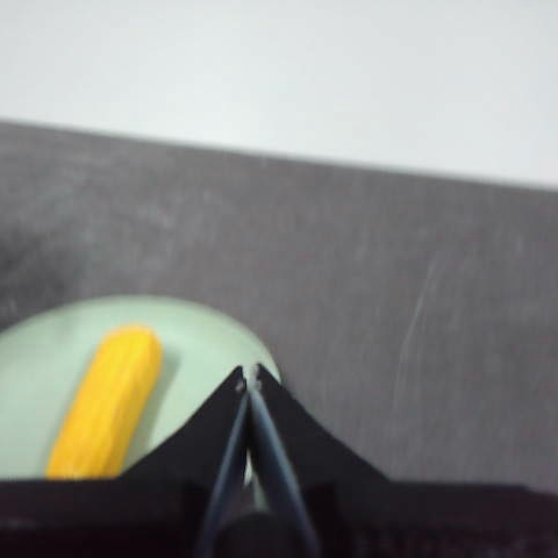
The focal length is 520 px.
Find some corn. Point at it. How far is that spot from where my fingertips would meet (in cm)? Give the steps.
Where the fingertips would meet: pixel (249, 378), depth ≈ 13.4 cm
Corn: pixel (99, 424), depth ≈ 27.7 cm
Ahead = object depth - fingertip depth = 27.7 - 13.4 = 14.3 cm
Right of the fingertips ≈ -7.9 cm
Down from the fingertips ≈ 5.2 cm
Total distance = sqrt(ahead^2 + right^2 + down^2) = sqrt(14.3^2 + (-7.9)^2 + 5.2^2) = 17.1 cm
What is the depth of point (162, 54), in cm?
76.3
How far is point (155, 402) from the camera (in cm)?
34.0
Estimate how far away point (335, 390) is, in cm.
36.1
